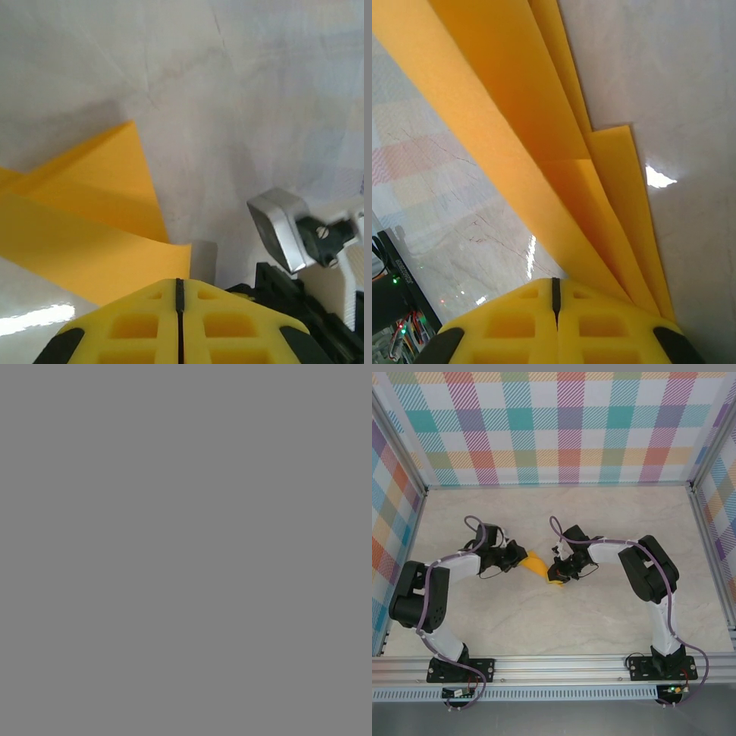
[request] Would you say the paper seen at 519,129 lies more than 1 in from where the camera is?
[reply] yes
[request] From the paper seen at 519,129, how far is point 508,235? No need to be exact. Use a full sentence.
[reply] A straight line from the paper seen at 519,129 to point 508,235 would be 2 in long.
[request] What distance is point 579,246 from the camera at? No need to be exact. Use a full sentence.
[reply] The camera is separated from point 579,246 by 3 in.
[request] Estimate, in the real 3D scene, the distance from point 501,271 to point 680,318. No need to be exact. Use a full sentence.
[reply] The distance from point 501,271 to point 680,318 is 3 in.
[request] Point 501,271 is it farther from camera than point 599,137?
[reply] yes
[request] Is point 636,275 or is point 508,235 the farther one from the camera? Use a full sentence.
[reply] Checking point 636,275 against point 508,235, the farther from the camera turns out to be point 508,235.
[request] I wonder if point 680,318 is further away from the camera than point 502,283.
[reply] no
